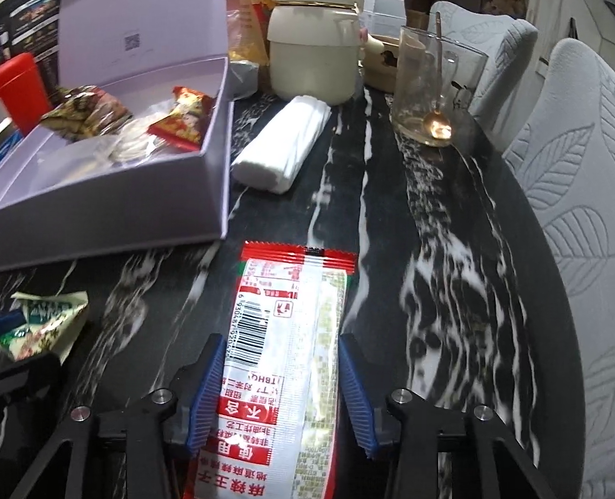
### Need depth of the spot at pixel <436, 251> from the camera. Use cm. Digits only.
16.8

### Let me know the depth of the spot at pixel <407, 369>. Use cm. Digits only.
12.1

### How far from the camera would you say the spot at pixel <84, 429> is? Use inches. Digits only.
1.9

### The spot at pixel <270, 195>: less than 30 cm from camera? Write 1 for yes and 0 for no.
1

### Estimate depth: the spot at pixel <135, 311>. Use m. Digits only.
0.130

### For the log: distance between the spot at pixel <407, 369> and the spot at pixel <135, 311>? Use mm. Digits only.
142

